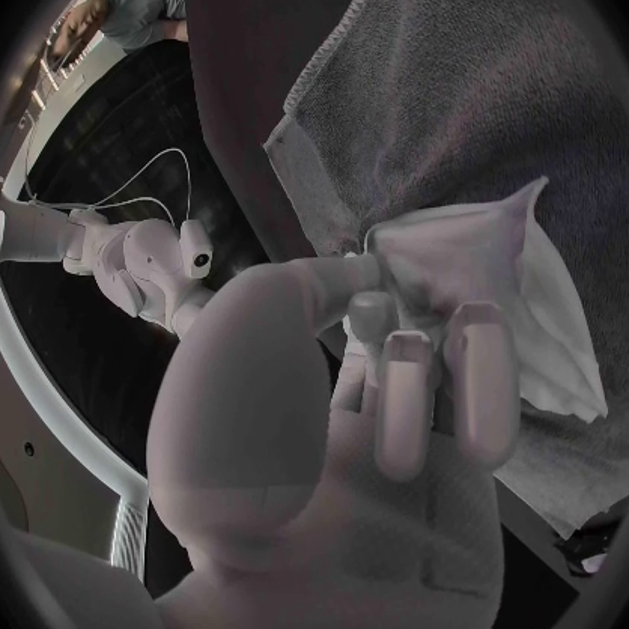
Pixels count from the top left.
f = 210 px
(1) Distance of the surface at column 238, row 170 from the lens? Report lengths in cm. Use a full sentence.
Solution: The depth of the surface at column 238, row 170 is 32.4 centimetres.
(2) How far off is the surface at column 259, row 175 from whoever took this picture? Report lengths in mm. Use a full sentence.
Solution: Measured from the camera, the surface at column 259, row 175 is 248 millimetres away.
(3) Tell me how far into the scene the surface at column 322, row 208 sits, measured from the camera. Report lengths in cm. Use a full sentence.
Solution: The depth of the surface at column 322, row 208 is 15.9 centimetres.
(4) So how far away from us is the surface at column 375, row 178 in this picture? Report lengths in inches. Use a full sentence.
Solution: The surface at column 375, row 178 appears at a camera distance of 3.7 inches.
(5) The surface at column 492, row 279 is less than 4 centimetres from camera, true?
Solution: No
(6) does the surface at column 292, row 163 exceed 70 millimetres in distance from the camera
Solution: Yes
